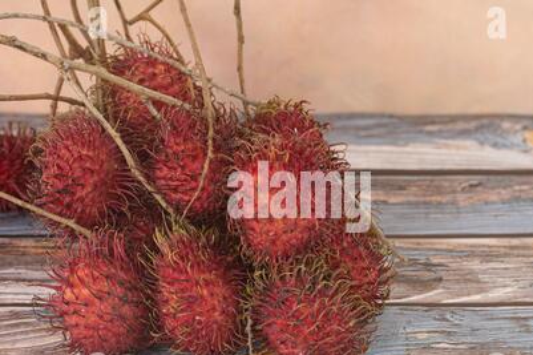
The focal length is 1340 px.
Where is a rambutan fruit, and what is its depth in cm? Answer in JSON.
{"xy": [100, 299], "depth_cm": 55.9}
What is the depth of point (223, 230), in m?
0.584
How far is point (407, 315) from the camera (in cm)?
62.8
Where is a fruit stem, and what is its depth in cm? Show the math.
Location: (120, 145)
Edge pixels: (63, 69), (172, 216)
Apparent size = √((172 - 63)² + (216 - 69)²) = 183 px
Actual size ≈ 7.7 cm
Distance = focal length · actual size / apparent size = 1340 · 7.7 / 183 = 56.4 cm
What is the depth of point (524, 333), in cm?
61.4
